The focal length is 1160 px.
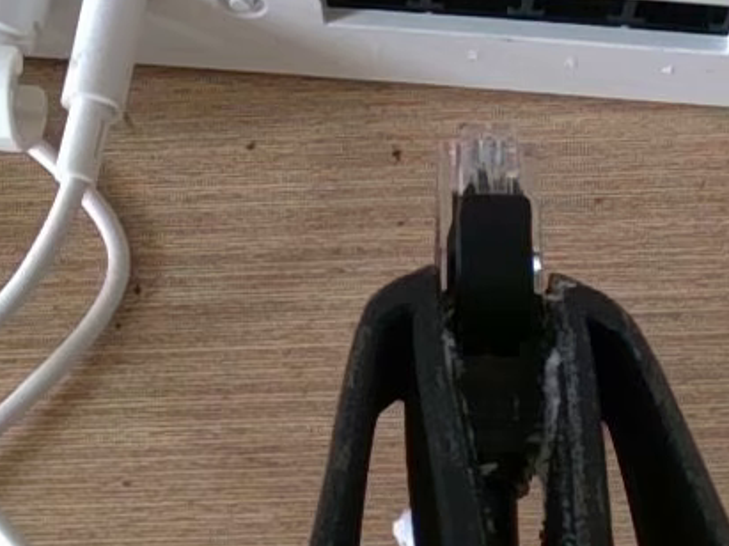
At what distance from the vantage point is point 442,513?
94 mm

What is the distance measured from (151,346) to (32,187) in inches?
1.25

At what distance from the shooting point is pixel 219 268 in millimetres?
169

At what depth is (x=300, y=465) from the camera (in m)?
0.16

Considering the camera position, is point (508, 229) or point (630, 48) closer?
point (508, 229)

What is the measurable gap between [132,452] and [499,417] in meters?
0.06

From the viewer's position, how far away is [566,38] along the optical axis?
161 millimetres

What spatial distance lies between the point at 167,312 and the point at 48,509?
0.105ft

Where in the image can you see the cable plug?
(483, 171)

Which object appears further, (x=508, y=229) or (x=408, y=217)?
(x=408, y=217)

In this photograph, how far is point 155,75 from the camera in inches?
7.15

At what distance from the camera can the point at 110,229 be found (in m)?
0.17

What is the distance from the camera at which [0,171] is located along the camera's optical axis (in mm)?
177

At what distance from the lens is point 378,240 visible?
6.67 inches

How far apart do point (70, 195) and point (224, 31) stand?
3.6 centimetres

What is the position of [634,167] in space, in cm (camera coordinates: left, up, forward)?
(-4.0, 1.5, 17.1)

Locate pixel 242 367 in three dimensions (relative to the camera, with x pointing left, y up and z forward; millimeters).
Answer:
(17, -14, 163)
